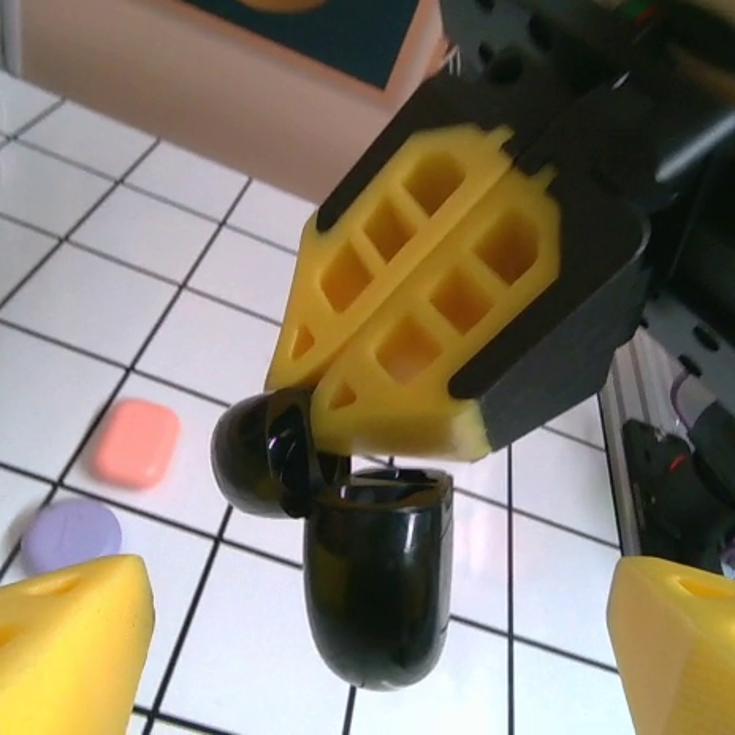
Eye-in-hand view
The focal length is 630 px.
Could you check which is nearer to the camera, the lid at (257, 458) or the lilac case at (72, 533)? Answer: the lid
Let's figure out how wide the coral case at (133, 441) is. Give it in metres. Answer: Around 0.043 metres across.
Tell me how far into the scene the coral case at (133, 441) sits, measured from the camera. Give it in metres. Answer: I'd say 0.383 metres.
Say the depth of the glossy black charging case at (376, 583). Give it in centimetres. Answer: 8.6 centimetres or so.
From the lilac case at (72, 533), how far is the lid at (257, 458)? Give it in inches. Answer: About 11.5 inches.
